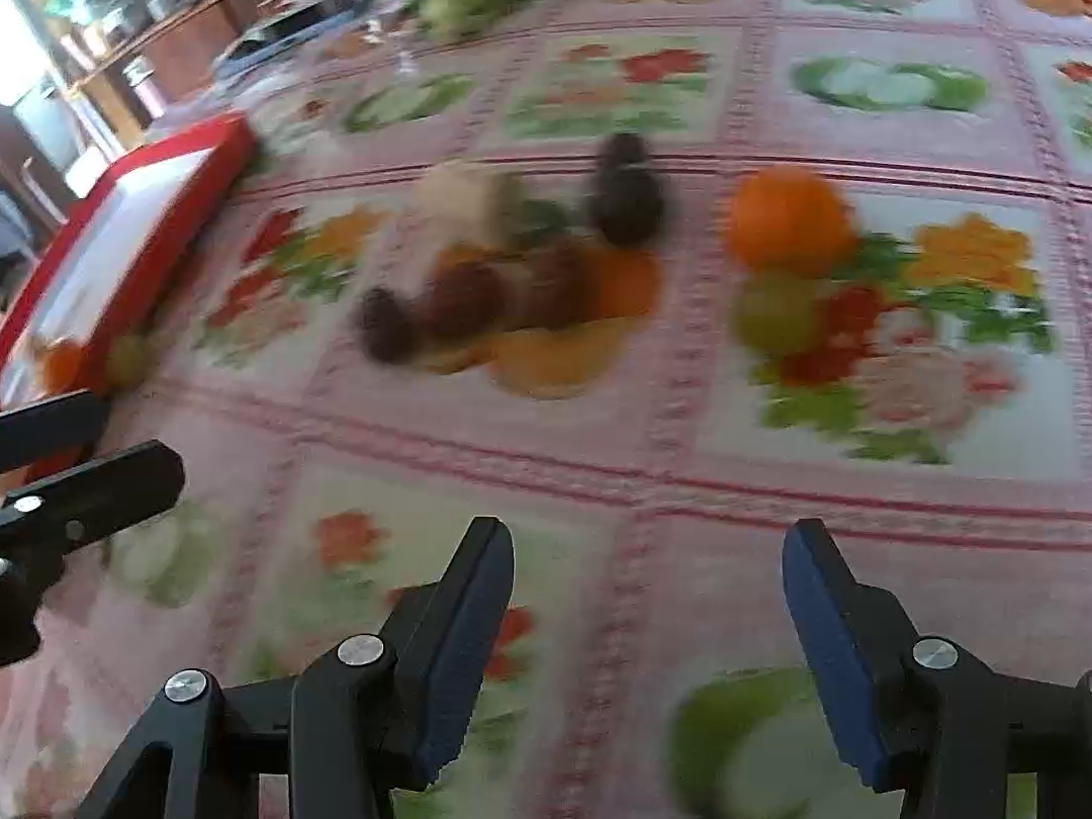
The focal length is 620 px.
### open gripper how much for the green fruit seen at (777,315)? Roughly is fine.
Roughly 22 mm.

